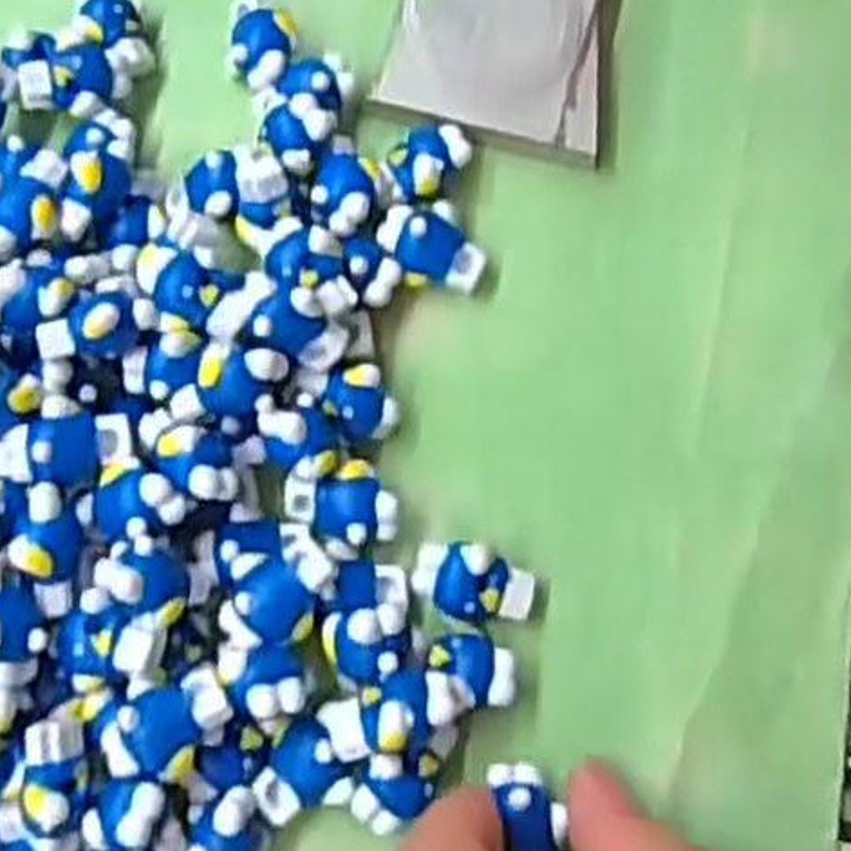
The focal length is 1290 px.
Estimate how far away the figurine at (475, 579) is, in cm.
23.7
